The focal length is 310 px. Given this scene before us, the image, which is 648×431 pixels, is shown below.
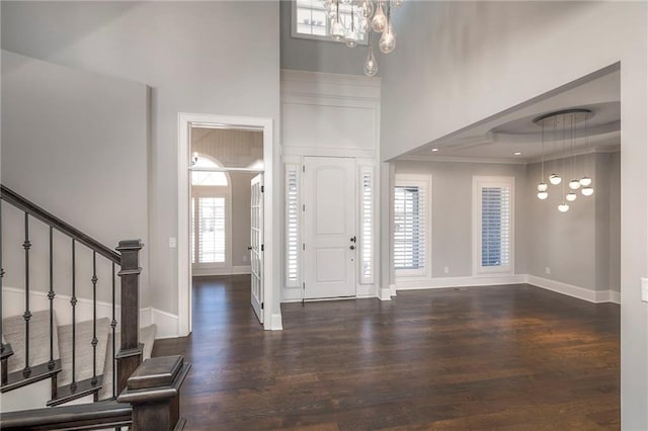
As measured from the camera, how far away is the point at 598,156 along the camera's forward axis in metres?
5.32

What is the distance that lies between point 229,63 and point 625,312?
4.43 metres

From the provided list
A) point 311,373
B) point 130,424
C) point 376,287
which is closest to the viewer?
point 130,424

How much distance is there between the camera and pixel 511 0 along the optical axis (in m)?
2.58

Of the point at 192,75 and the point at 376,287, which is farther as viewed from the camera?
the point at 376,287

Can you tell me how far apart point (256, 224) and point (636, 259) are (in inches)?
156

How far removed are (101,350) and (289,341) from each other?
183cm

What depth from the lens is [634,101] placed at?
167 cm

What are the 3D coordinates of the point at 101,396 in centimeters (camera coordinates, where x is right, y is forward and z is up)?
(-176, 246, -143)

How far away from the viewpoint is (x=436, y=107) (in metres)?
3.67

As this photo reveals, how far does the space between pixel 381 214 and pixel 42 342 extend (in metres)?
4.51

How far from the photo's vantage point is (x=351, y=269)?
5414 mm

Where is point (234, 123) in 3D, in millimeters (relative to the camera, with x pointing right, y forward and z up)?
(-1148, 3982, 1174)

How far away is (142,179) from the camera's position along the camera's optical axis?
372 centimetres

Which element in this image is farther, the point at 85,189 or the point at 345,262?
the point at 345,262

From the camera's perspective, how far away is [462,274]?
6.32m

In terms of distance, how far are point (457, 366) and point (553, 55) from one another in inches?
109

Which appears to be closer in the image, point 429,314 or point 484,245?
point 429,314

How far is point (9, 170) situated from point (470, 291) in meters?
6.87

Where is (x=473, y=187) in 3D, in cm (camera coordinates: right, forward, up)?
(307, 638, 57)

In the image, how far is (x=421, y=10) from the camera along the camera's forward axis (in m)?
4.13

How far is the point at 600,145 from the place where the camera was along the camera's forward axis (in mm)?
5094

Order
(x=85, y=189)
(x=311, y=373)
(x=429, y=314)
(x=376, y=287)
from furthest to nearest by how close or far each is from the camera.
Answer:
(x=376, y=287)
(x=429, y=314)
(x=85, y=189)
(x=311, y=373)
